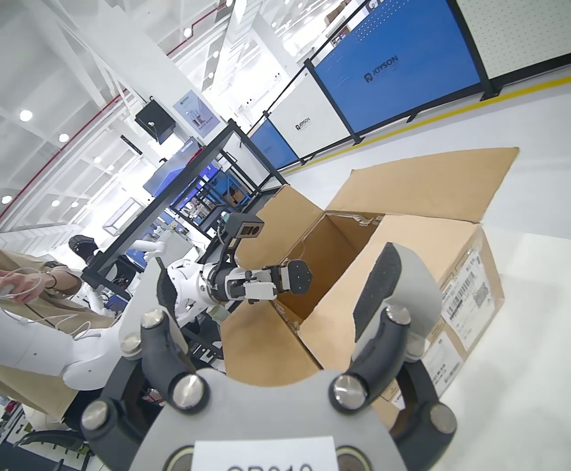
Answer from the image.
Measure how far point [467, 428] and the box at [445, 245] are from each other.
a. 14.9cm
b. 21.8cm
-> b. 21.8cm
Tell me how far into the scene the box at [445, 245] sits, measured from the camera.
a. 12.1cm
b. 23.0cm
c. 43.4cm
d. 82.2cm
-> b. 23.0cm
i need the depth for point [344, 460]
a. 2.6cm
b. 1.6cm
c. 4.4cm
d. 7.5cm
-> c. 4.4cm
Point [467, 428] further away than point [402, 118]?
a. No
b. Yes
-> a. No
